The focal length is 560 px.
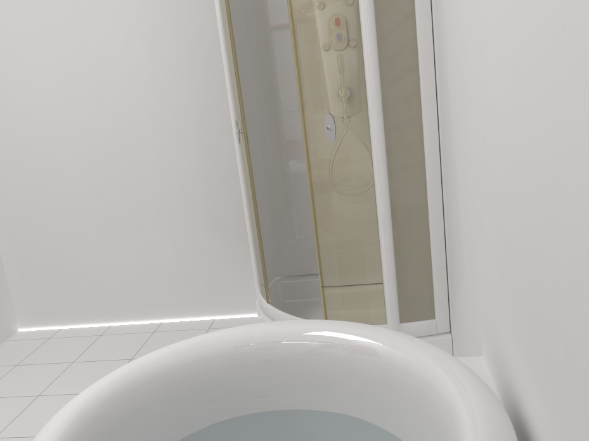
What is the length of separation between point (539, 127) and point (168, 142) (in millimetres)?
2547

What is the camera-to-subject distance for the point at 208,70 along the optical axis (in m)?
3.03

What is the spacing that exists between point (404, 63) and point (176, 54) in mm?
1459

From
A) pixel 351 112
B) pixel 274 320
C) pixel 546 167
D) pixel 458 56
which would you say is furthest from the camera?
pixel 274 320

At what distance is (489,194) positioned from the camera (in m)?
1.30

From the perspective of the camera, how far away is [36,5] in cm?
306

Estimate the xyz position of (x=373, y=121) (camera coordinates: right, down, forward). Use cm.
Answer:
(29, -37, 208)

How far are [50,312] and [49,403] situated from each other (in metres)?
1.02

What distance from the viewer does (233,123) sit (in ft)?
8.91

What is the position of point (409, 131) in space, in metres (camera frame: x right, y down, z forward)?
(0.43, -0.33, 2.11)

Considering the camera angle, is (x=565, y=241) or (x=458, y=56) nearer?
(x=565, y=241)

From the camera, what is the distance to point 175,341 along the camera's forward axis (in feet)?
10.3

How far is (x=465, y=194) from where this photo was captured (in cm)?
163

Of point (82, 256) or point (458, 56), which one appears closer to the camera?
point (458, 56)

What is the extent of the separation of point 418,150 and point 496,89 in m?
0.99

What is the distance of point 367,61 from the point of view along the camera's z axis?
6.68ft

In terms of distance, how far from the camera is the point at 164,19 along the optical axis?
9.83ft

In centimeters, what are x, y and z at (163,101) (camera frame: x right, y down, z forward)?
(-72, -66, 310)

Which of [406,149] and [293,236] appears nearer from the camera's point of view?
[406,149]

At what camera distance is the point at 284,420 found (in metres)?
1.48

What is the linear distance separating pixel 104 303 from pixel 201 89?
1.44 metres

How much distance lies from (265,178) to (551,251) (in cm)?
233

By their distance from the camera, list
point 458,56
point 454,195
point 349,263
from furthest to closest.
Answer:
point 349,263
point 454,195
point 458,56
